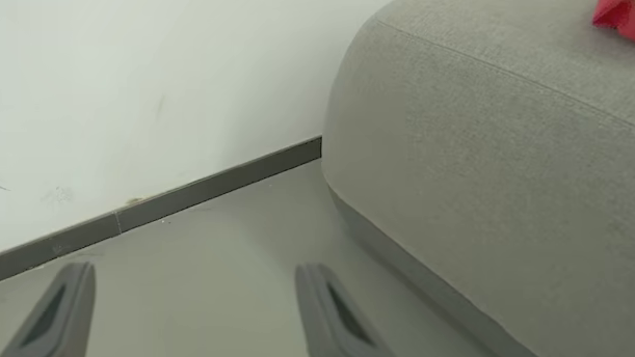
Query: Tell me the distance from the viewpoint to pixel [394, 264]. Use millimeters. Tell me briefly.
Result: Pixel [394, 264] appears at a camera distance of 694 millimeters.
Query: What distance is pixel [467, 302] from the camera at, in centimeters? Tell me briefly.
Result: From where the picture was taken, pixel [467, 302] is about 58 centimeters away.
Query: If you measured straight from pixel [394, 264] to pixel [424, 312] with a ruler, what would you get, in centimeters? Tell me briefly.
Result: A straight line from pixel [394, 264] to pixel [424, 312] would be 7 centimeters long.
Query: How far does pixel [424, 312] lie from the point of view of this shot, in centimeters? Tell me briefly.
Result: Relative to the camera, pixel [424, 312] sits at a depth of 68 centimeters.
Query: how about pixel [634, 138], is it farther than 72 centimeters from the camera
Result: No
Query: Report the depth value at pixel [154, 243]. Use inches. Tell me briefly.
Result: Relative to the camera, pixel [154, 243] sits at a depth of 30 inches.
